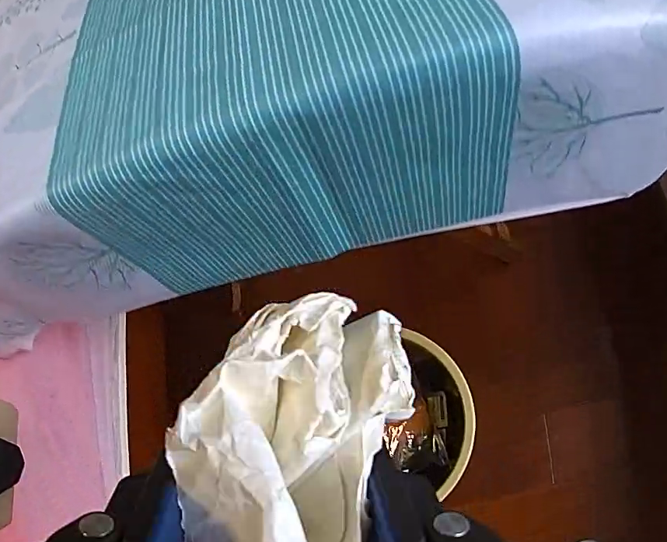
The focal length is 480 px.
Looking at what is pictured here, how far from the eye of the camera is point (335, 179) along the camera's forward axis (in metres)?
0.233

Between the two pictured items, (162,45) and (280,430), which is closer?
(280,430)

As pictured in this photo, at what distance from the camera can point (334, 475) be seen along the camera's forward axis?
0.298 ft

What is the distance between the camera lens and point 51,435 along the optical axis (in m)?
0.435

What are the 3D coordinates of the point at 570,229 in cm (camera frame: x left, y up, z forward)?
(-42.7, 7.9, 78.6)

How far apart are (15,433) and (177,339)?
0.694 meters

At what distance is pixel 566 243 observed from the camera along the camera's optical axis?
78.0 centimetres

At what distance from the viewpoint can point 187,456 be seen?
9.1 centimetres

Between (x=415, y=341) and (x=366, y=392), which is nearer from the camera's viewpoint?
(x=366, y=392)

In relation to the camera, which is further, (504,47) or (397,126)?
(397,126)

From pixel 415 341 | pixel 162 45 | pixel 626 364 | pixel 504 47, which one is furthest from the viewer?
pixel 626 364

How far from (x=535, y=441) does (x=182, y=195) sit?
68.6cm

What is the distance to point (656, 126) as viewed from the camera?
216 mm

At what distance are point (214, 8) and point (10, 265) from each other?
19.3cm

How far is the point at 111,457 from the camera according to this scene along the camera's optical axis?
0.525 meters

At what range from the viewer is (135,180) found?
0.677ft

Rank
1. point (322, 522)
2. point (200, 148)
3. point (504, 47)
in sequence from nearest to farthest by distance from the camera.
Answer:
point (322, 522) → point (504, 47) → point (200, 148)

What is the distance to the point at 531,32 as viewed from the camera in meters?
0.172

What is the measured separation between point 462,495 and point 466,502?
0.014 meters

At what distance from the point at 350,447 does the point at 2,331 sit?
0.372 metres

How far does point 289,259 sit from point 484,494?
58.9cm

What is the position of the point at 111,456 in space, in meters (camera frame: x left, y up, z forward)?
(0.277, -0.232, 0.526)

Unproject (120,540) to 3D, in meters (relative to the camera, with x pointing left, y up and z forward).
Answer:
(0.036, -0.046, 0.067)
